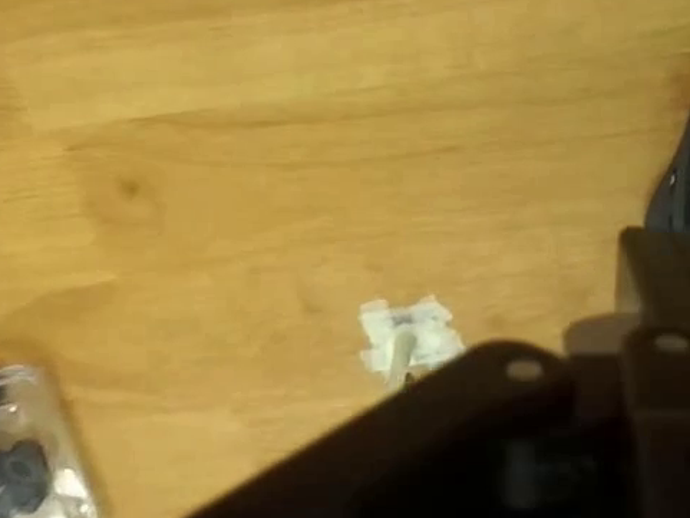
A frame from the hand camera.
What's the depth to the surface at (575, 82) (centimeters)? Maybe 40.6 centimeters.
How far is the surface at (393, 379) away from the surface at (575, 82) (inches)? I get 6.3 inches.
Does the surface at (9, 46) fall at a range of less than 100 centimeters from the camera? yep
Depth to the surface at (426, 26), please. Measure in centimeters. It's 40.8 centimeters away.
